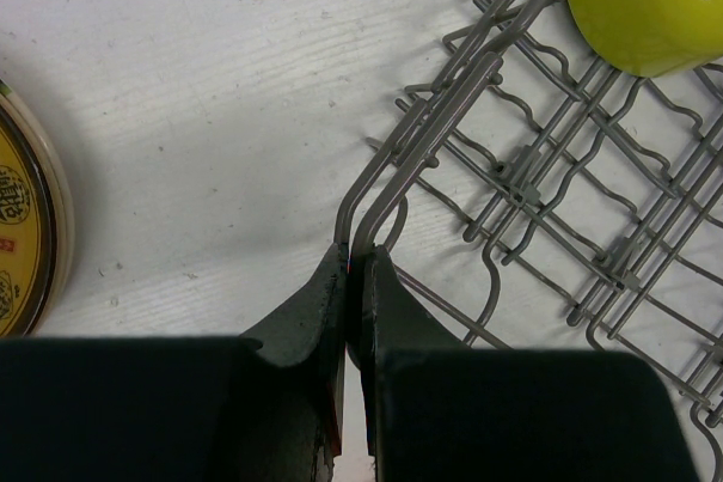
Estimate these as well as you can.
To centre the yellow-brown patterned plate at pixel (34,230) in the frame, would a left or right pan of the camera help?
A: left B: right
Answer: A: left
Sharing only one half of the picture, left or right, which half would mostly show the dish rack at pixel (716,379)?
A: right B: left
Answer: A: right
